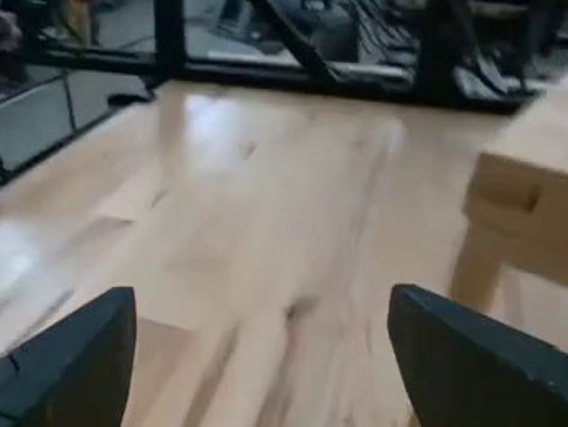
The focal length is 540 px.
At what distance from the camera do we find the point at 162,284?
0.345 meters

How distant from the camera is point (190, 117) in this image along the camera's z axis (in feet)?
2.064

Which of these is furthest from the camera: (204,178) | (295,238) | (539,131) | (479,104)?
(479,104)

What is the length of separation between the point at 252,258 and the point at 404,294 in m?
0.281

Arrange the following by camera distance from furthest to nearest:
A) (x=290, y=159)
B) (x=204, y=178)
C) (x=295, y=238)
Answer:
(x=290, y=159), (x=204, y=178), (x=295, y=238)

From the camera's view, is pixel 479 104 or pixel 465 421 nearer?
pixel 465 421

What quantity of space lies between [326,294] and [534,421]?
284 millimetres

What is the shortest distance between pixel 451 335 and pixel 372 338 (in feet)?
0.788

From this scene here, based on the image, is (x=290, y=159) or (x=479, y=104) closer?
(x=290, y=159)

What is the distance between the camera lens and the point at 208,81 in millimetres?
759

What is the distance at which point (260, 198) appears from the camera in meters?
0.460

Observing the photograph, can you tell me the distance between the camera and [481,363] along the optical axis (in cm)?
8.0

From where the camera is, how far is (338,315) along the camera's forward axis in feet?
1.097

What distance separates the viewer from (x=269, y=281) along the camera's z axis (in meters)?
0.359

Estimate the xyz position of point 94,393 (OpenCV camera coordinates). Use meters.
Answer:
(-0.029, 0.027, 0.077)

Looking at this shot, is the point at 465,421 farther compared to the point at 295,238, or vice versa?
the point at 295,238

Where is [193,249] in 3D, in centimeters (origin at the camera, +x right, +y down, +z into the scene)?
(-6.7, 2.7, 38.6)

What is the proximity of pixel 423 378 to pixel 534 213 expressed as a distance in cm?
5.4

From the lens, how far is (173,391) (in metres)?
0.269

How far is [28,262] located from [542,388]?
13.99 inches

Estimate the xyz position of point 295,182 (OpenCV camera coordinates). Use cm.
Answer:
(0.8, -2.8, 49.3)

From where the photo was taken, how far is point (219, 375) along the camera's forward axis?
28.3 centimetres

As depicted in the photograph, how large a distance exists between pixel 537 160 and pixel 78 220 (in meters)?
0.358
